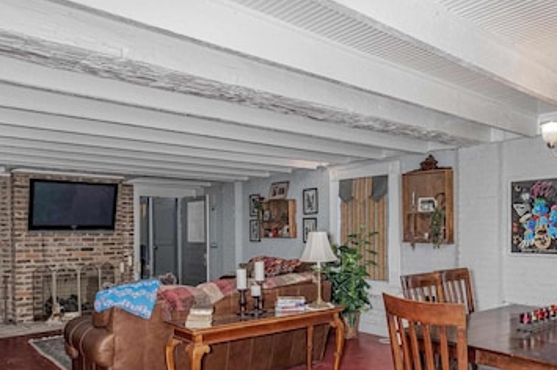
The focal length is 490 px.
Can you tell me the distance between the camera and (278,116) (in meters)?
4.24

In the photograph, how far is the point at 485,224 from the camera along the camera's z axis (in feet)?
16.2

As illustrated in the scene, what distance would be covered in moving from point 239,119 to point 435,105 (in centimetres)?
147

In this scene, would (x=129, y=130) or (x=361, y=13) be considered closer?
(x=361, y=13)

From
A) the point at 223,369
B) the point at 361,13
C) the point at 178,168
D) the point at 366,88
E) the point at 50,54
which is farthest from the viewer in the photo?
the point at 178,168

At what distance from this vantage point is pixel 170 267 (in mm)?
10016

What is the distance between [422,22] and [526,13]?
0.61 metres

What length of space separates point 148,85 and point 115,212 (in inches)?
220

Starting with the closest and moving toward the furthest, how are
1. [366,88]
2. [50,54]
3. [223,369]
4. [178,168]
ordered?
[50,54] < [366,88] < [223,369] < [178,168]

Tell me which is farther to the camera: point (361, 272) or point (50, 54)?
point (361, 272)

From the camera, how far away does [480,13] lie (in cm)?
249

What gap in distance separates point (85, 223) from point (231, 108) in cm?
501

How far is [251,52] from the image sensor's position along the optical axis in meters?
2.55

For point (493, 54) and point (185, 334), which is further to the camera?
point (185, 334)

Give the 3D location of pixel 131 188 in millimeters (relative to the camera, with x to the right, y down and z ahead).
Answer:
(-2471, 98, 8591)

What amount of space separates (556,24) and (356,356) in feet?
12.1

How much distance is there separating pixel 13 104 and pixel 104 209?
479 centimetres

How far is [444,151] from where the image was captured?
5.51m

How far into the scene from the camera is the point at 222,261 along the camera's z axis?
8.89m

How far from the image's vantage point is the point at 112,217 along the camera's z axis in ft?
26.9

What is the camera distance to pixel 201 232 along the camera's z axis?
9.48 meters

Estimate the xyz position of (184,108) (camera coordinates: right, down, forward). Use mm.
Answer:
(-664, -530, 3685)

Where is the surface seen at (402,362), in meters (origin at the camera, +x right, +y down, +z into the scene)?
(0.57, 0.82, 2.16)
